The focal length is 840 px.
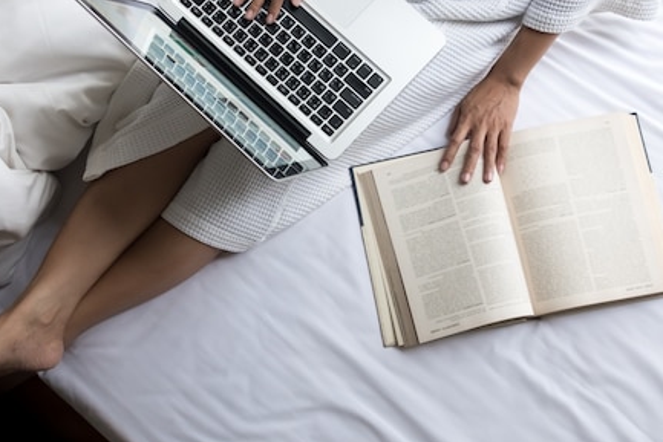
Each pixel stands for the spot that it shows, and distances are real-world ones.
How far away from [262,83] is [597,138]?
454 millimetres

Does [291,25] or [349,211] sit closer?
[291,25]

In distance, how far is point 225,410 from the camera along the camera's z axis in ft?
3.29

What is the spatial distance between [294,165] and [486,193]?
0.29m

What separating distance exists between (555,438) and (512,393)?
0.23 ft

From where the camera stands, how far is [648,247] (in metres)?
1.04

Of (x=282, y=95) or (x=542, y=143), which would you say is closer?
(x=282, y=95)

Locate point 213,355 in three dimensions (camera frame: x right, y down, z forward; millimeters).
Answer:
(-145, 165, 1015)

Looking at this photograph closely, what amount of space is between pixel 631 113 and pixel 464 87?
21 cm

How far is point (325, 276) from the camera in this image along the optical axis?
1.04m

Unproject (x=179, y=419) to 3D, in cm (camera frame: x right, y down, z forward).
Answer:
(-18, 24, 100)

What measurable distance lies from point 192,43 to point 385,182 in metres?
0.31

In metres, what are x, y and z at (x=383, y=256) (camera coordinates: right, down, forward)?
(0.06, 0.04, 1.05)

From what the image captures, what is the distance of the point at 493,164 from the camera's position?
1.05 m

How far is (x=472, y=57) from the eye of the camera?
3.42 feet

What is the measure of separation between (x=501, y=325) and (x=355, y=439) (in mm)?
226

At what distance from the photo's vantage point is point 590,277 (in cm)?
102

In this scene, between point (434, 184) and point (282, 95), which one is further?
point (434, 184)

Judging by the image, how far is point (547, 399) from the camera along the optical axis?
1.01 meters

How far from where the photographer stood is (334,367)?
1.01 meters

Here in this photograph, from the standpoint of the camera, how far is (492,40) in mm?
1052
